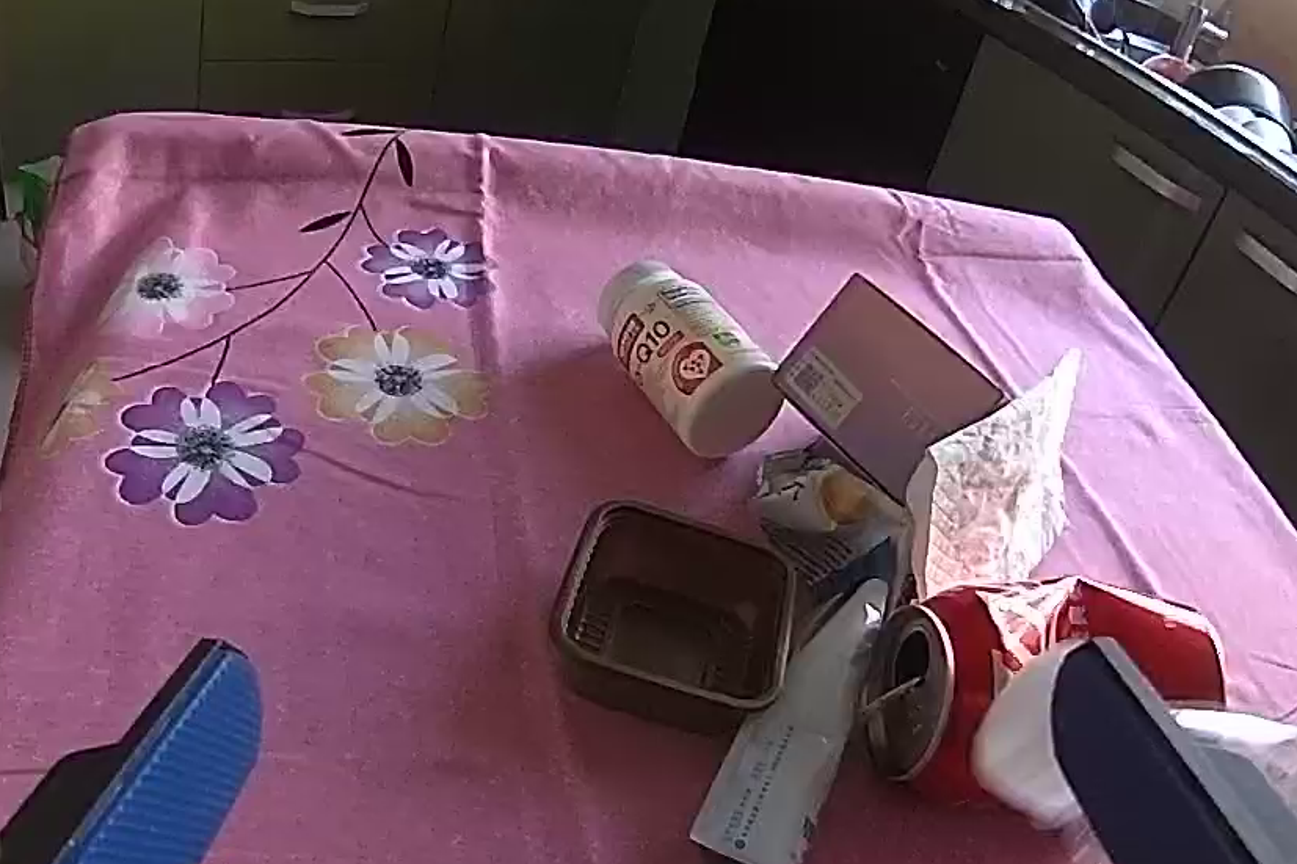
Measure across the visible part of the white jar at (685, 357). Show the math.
True size ≈ 4.4 cm
Edges: (646, 396), (728, 316)
Size in pixels = √((728 - 646)² + (396 - 316)²) = 115 px
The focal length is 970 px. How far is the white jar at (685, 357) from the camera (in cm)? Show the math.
Distance = focal length · true size / size in pixels = 970 · 4.4 / 115 = 37.1 cm
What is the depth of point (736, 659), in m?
0.30
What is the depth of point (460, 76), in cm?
177.2
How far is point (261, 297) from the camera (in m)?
0.39
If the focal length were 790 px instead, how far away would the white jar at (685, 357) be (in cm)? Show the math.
Distance = focal length · true size / size in pixels = 790 · 4.4 / 115 = 30.2 cm
